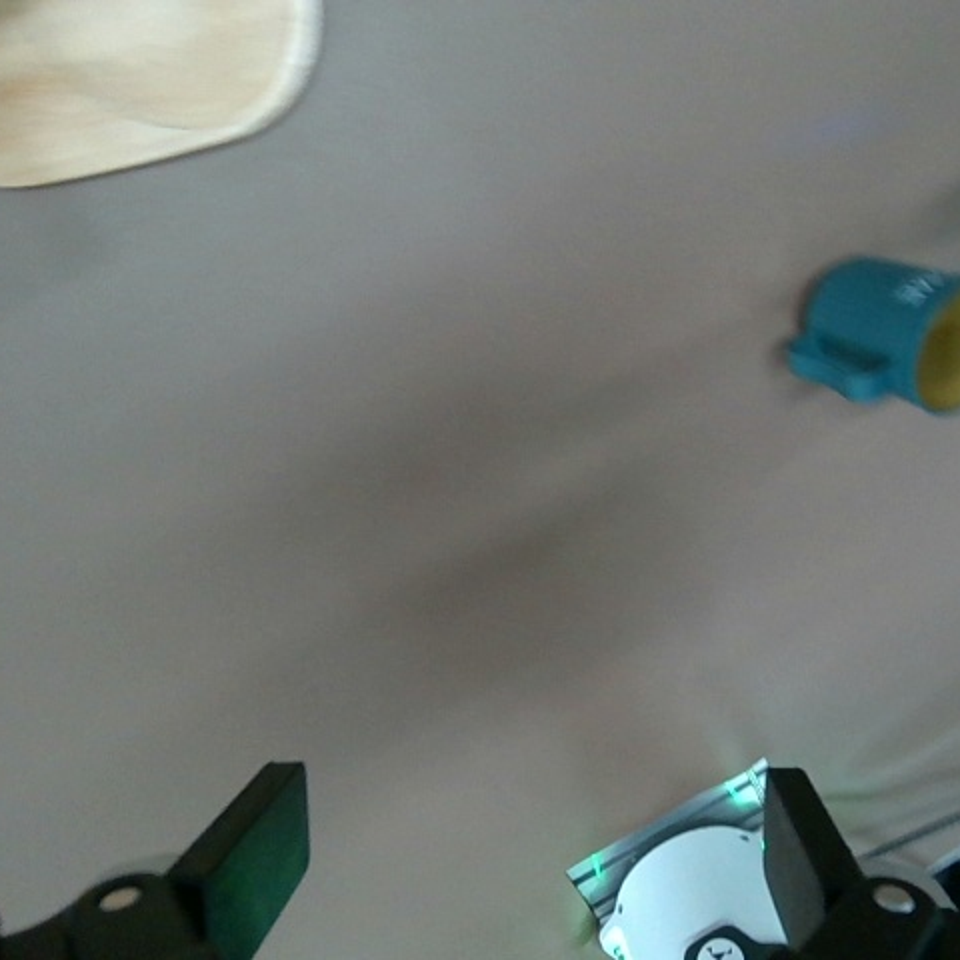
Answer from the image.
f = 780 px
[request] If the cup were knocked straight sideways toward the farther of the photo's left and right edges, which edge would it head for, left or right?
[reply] left
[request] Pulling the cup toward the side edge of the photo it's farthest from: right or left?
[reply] left
